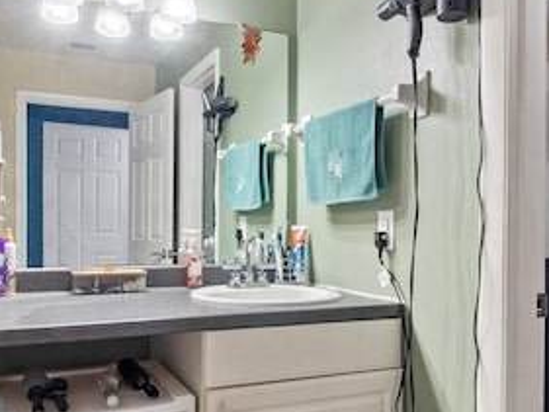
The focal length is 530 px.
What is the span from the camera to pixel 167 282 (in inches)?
78.2

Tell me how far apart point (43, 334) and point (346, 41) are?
1416 millimetres

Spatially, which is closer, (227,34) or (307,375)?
(307,375)

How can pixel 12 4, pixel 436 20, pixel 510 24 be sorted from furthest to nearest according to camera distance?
pixel 12 4, pixel 436 20, pixel 510 24

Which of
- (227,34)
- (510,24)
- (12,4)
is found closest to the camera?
(510,24)

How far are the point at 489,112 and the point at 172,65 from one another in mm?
1201

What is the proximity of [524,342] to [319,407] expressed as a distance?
55 cm

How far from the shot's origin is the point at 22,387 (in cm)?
144

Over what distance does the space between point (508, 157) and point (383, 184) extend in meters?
0.46

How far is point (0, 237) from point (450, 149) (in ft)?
4.66

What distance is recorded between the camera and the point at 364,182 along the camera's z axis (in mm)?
1707

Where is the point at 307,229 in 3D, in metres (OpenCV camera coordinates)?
(0.13, 0.10, 2.16)

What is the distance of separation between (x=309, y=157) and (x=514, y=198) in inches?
34.1

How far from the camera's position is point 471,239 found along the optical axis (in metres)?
1.37

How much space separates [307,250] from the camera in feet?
7.02

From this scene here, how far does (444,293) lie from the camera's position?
1.46 metres

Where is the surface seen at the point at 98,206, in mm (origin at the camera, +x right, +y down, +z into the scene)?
(-638, 4, 1885)

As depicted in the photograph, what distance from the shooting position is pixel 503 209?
4.14 feet

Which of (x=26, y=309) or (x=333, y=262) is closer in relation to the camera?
(x=26, y=309)

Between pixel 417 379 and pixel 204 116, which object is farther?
pixel 204 116

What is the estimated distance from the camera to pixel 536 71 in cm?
130

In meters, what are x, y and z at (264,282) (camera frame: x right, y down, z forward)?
(-0.04, 0.30, 2.03)

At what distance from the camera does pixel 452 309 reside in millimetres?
1432
